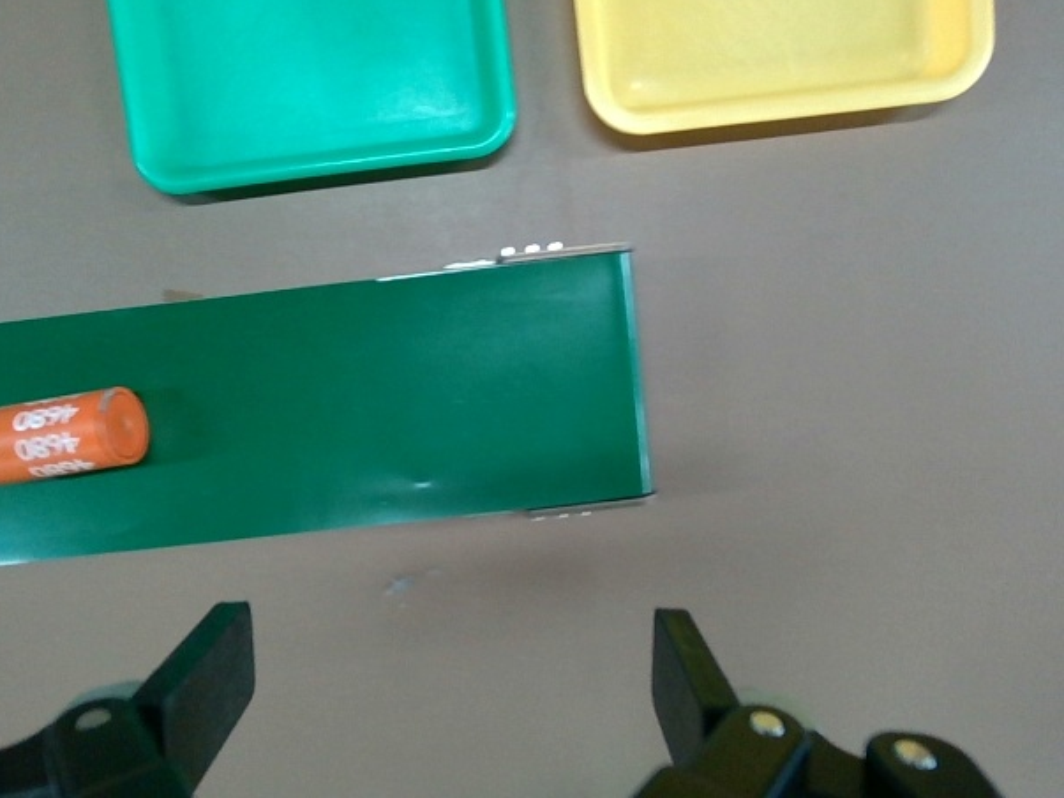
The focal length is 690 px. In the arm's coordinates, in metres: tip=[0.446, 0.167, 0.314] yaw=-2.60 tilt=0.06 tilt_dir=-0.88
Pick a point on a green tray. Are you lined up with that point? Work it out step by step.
Green tray: pixel (466, 391)
Spot straight below the gripper: (486, 454)
Error right in the image ≈ -0.012 m
Error up in the image ≈ 0.039 m
Image right, in the arm's axes = (cos(yaw), sin(yaw)) = (cos(-2.60), sin(-2.60)) = (-0.857, -0.516)
Image up, in the arm's axes = (-sin(yaw), cos(yaw)) = (0.516, -0.857)
Move = error right * image right + error up * image up = -0.012 * (-0.857, -0.516) + 0.039 * (0.516, -0.857) = (0.030, -0.027) m
New position = tip + move = (0.446, 0.167) + (0.030, -0.027) = (0.476, 0.140) m
Distance to move = sqrt(0.030^2 + (-0.027)^2) = 0.040 m
Lined up (within 0.02 m)? 0.040 >= 0.02, so no
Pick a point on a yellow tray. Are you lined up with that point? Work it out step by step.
Yellow tray: pixel (697, 39)
Spot straight below the gripper: (486, 454)
Error right in the image ≈ 0.145 m
Error up in the image ≈ 0.271 m
Image right, in the arm's axes = (cos(yaw), sin(yaw)) = (cos(-2.60), sin(-2.60)) = (-0.857, -0.516)
Image up, in the arm's axes = (-sin(yaw), cos(yaw)) = (0.516, -0.857)
Move = error right * image right + error up * image up = 0.145 * (-0.857, -0.516) + 0.271 * (0.516, -0.857) = (0.016, -0.307) m
New position = tip + move = (0.446, 0.167) + (0.016, -0.307) = (0.462, -0.140) m
Distance to move = sqrt(0.016^2 + (-0.307)^2) = 0.307 m
Lined up (within 0.02 m)? 0.307 >= 0.02, so no
